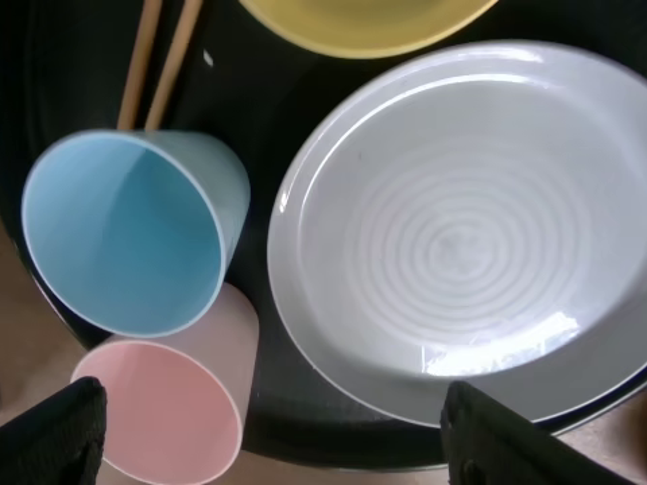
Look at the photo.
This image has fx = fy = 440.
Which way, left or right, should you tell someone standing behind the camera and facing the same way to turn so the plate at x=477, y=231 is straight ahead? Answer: Right.
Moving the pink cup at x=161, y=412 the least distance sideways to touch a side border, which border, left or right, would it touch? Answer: Left.
